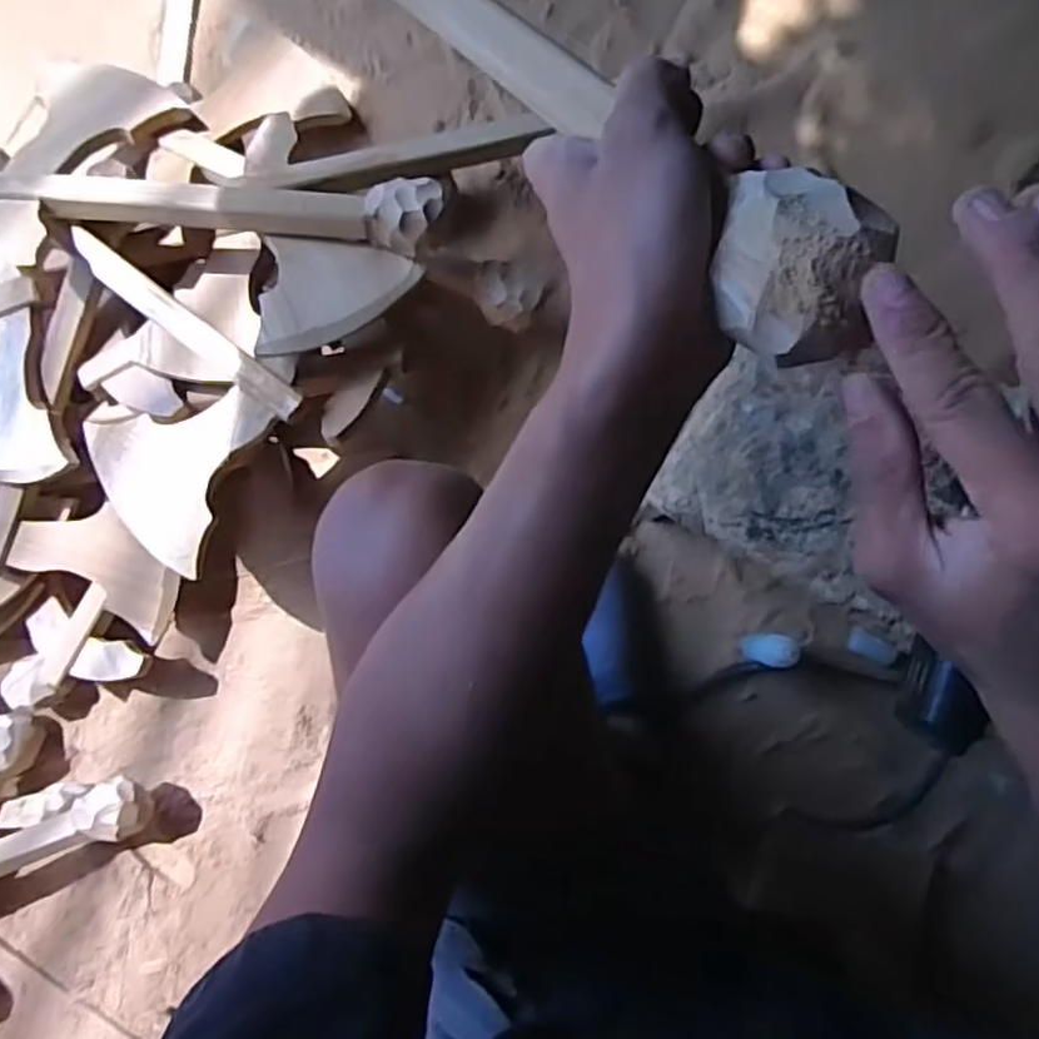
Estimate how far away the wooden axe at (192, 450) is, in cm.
67.8
